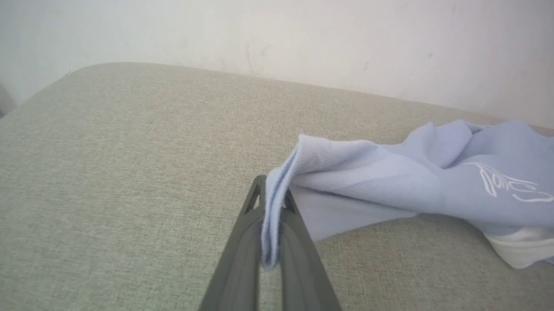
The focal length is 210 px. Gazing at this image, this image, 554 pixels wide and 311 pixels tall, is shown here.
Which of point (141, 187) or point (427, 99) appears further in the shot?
point (427, 99)

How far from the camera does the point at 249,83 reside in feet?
1.03

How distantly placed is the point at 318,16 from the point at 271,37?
100mm

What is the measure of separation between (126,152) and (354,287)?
22.2 centimetres

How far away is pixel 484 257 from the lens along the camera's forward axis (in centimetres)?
16.3

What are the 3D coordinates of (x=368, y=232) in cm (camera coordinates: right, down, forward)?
(7.2, 5.2, 16.6)

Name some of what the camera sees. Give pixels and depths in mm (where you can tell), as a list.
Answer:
- garment (390, 172)
- pale wall (303, 38): 433 mm

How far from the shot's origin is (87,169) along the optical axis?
0.18 m

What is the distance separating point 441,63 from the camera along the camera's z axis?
1.452 feet

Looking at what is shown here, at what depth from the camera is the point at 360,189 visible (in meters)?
0.14

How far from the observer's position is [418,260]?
155mm

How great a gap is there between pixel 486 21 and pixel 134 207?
63.9 cm

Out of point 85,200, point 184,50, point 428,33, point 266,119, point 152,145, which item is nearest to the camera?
point 85,200

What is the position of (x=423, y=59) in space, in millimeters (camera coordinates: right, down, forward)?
(313, -227, 442)

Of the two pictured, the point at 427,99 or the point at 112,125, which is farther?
the point at 427,99

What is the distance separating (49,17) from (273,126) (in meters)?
0.60

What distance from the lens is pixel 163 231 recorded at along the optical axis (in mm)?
150

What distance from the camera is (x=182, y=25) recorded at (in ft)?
1.41
